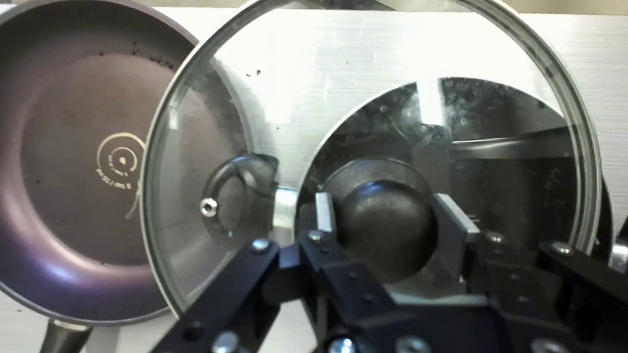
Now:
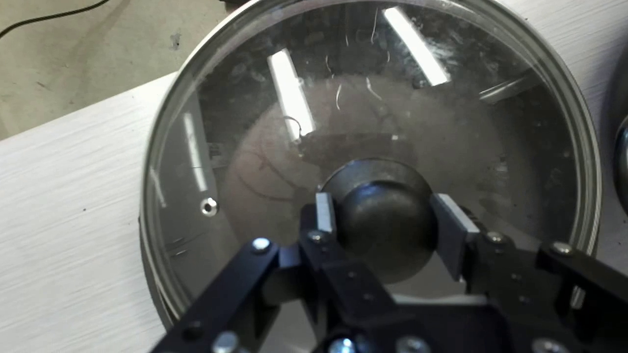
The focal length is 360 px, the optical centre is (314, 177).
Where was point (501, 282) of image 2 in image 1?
on the gripper
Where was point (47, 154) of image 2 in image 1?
out of view
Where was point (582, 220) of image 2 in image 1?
moved
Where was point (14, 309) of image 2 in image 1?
out of view
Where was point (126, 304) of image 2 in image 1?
out of view
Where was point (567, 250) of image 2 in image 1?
on the gripper
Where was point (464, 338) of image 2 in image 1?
on the gripper
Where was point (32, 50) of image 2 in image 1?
out of view
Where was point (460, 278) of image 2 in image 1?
on the gripper
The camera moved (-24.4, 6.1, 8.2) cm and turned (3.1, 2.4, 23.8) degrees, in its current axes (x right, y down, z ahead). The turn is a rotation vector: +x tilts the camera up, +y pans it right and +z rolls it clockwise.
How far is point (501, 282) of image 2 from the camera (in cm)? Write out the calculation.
Match in image 1: it moves with the camera, so can't triangulate
Depth ~ 9.6 cm
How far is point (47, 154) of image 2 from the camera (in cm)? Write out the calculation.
Match in image 1: out of view, so can't triangulate
Depth ~ 28.5 cm
